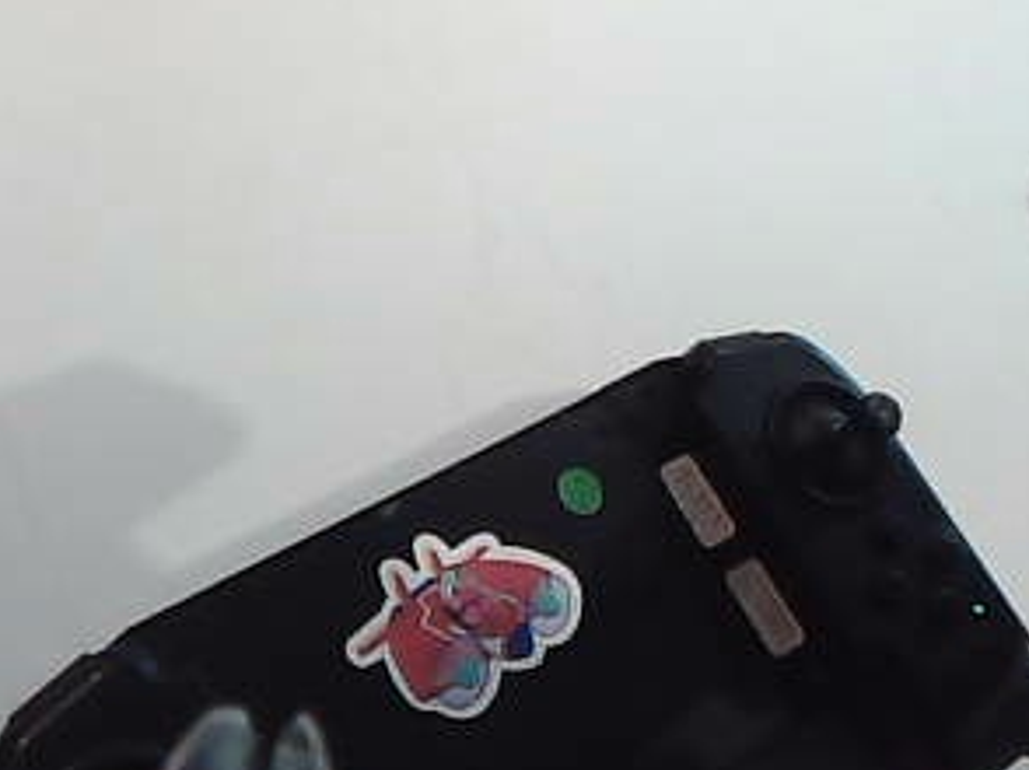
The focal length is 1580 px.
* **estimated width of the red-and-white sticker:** 35 millimetres
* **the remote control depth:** 306 millimetres
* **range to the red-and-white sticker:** 313 millimetres
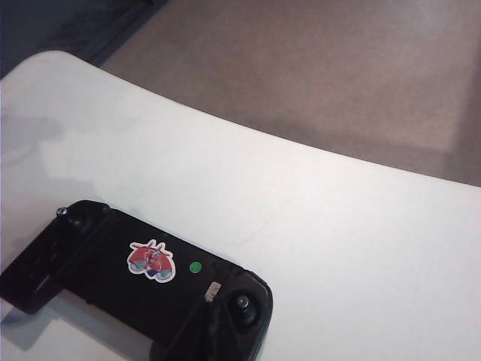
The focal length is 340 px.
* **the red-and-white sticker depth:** 291 millimetres
